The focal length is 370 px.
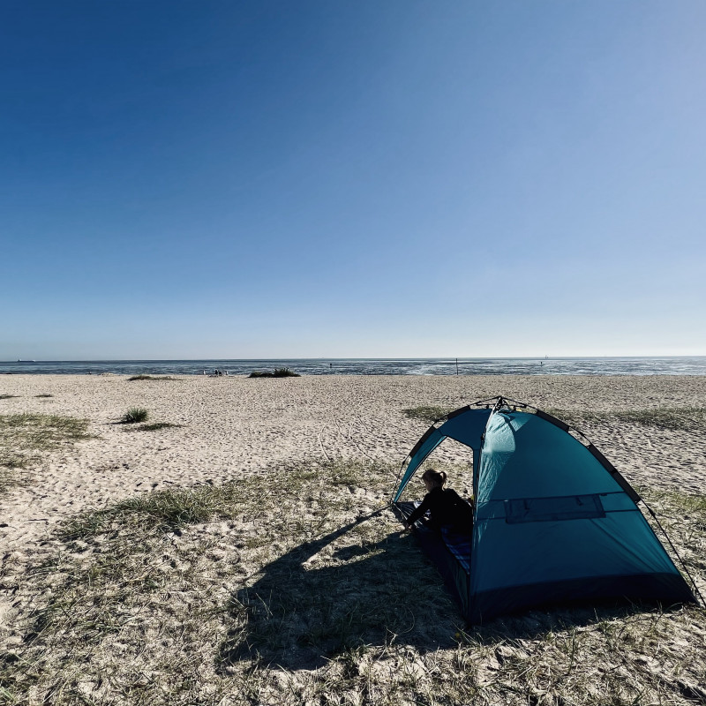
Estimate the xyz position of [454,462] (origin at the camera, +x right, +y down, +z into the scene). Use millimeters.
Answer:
(2804, 3022, 10062)

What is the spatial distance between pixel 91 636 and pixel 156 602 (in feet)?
2.15

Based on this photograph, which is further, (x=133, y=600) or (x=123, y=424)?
(x=123, y=424)

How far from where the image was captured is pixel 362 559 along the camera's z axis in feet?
17.4

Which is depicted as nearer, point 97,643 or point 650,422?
point 97,643

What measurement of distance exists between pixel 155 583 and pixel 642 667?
5299 millimetres

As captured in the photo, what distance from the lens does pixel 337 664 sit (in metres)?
3.46

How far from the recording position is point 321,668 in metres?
3.41

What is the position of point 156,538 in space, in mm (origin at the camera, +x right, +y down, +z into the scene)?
(-3084, 2918, 5746)

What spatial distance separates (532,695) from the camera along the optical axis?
312 centimetres

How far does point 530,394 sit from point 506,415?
21.8m

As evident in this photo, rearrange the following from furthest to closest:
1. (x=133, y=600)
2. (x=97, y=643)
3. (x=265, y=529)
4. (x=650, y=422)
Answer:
(x=650, y=422) > (x=265, y=529) > (x=133, y=600) > (x=97, y=643)

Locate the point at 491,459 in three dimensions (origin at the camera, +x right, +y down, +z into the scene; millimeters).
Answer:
(1765, 1359, 4676)

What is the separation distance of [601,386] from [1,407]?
3862 cm

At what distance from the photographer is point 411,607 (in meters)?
4.22

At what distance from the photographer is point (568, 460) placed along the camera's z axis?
185 inches

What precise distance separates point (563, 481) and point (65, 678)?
5493 mm

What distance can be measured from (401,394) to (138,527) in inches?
782

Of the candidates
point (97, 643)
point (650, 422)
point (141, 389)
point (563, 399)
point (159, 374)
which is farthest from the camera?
point (159, 374)

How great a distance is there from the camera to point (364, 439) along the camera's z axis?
12.5 m

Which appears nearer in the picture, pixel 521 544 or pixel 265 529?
pixel 521 544

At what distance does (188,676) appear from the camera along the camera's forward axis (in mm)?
3309

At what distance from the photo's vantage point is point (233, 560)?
5184mm
